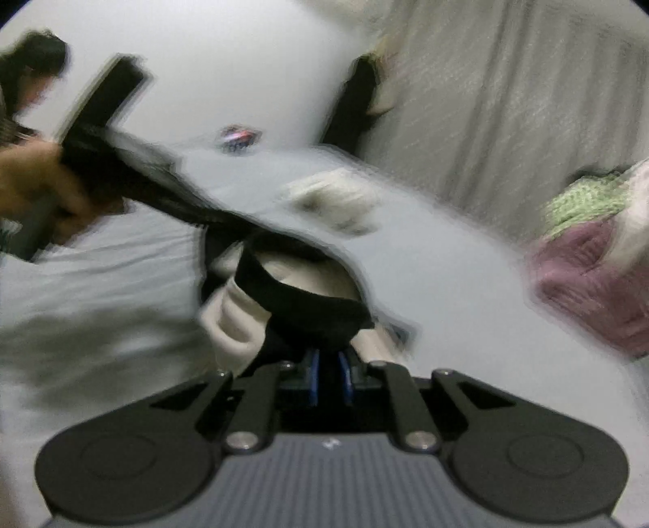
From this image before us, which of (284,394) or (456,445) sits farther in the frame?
(284,394)

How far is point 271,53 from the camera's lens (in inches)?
67.15

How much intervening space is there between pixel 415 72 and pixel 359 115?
26.47 inches

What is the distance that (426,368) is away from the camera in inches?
13.61

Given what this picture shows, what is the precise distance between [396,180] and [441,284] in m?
2.168

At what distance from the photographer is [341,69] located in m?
2.271

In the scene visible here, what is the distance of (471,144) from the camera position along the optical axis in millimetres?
2070

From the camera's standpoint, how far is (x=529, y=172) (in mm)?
1875

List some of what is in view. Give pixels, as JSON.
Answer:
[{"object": "garment", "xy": [312, 312]}, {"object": "person", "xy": [29, 77]}]

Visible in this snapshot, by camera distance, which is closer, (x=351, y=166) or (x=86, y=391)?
(x=86, y=391)

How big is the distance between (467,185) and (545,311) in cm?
182.4

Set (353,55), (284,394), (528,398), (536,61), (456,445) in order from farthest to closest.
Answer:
(353,55) > (536,61) > (528,398) > (284,394) > (456,445)

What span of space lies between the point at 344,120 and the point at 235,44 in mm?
1231

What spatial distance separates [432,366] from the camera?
0.352 metres

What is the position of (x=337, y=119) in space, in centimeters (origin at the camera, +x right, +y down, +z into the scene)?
(6.0, -143.9, 244.9)

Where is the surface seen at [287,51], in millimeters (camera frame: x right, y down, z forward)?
(-325, -1715, 1784)

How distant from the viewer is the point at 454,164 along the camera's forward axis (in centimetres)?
220.6

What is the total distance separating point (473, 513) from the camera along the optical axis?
0.108 ft
